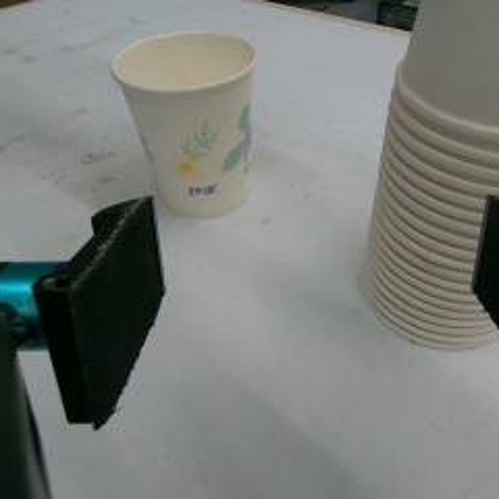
[request] Do you know how wide the flower-printed outer cup at (184, 71) is in cm?
[reply] That'd be about 5.6 centimetres.
[request] The flower-printed outer cup at (184, 71) is how far from the camera in cm?
[reply] About 25.1 centimetres from the camera.
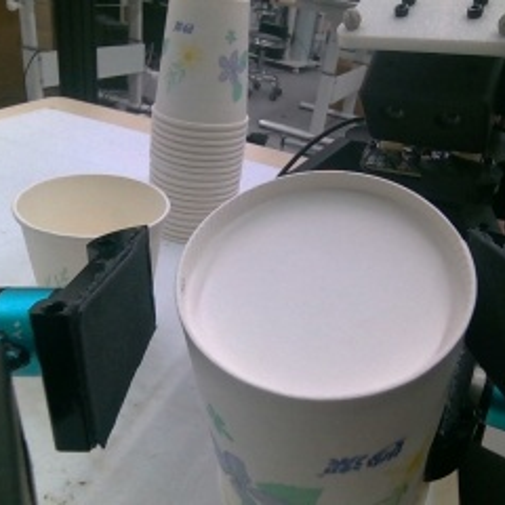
[request] Do you know how wide the plain white inner cup at (327, 295) is in cm?
[reply] That'd be about 4.8 centimetres.
[request] The plain white inner cup at (327, 295) is how far from the camera in cm?
[reply] About 7.7 centimetres from the camera.
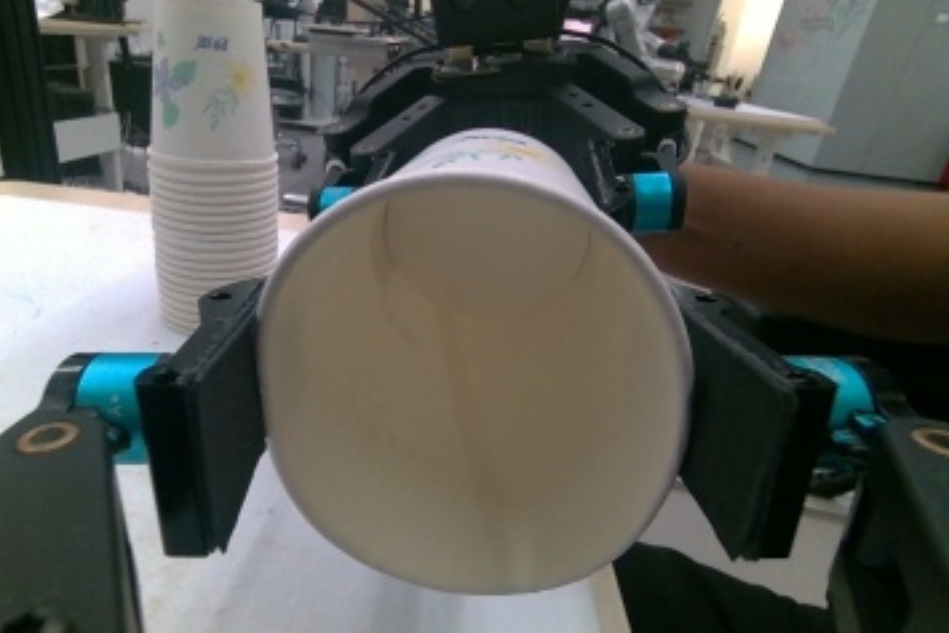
[request] Do you know how wide the paper cup at (477, 351) is in cm?
[reply] That'd be about 6.5 centimetres.
[request] The flower-printed outer cup at (212, 121) is how far from the camera in cm?
[reply] About 29.3 centimetres from the camera.
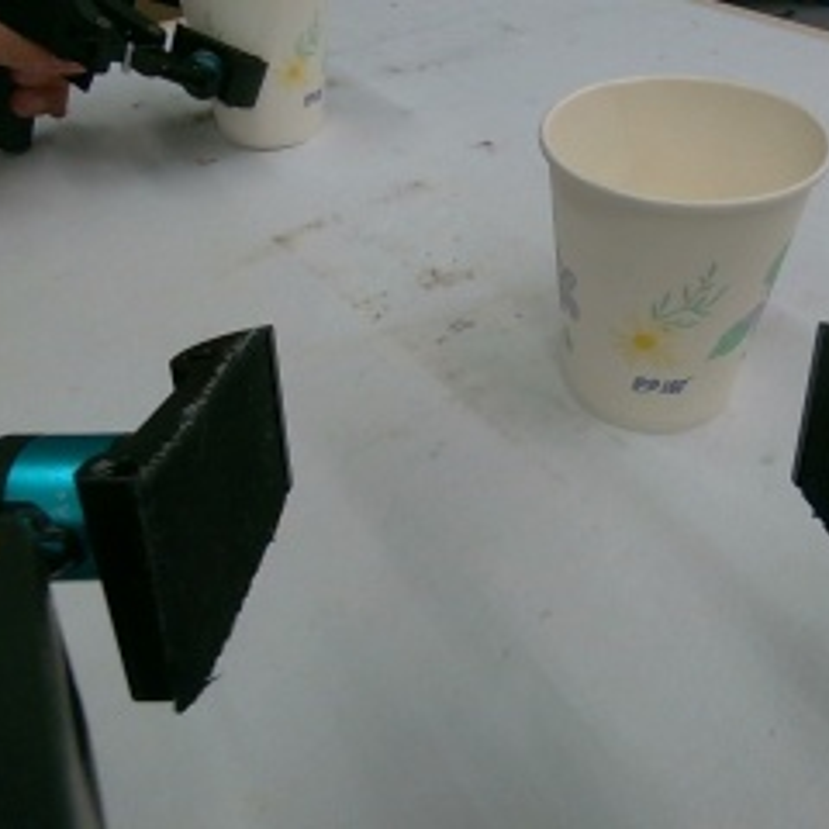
[request] Do you know how wide the cup at (689, 157) is in cm?
[reply] That'd be about 5.6 centimetres.
[request] The cup at (689, 157) is how far from the camera in cm?
[reply] About 21.8 centimetres from the camera.
